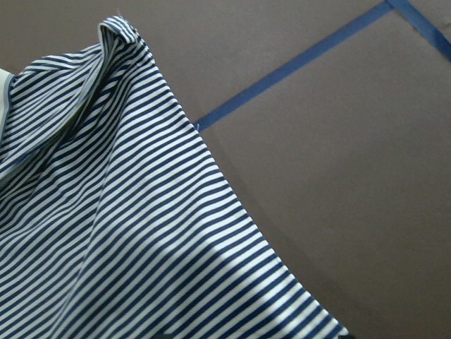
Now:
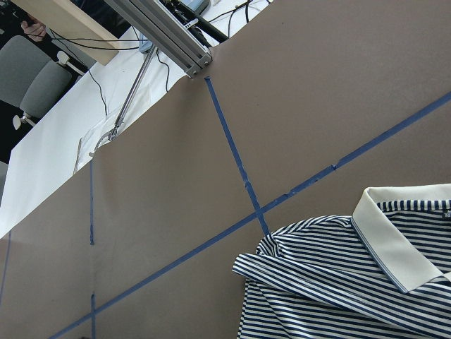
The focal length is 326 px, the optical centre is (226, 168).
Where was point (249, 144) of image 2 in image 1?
out of view
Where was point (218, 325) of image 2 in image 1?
out of view
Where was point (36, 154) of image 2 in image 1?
out of view
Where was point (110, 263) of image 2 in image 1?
out of view
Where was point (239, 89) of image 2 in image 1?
out of view
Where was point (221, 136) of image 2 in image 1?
out of view
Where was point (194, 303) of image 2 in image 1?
out of view
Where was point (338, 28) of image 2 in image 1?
out of view
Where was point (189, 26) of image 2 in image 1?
out of view
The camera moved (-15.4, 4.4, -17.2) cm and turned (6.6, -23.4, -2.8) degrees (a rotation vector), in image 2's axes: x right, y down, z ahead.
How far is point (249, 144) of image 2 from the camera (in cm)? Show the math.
Same point in image 1: out of view, so can't triangulate
Estimated depth ~ 56.1 cm
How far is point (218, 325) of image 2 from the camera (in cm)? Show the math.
Same point in image 1: out of view, so can't triangulate
Estimated depth ~ 46.4 cm
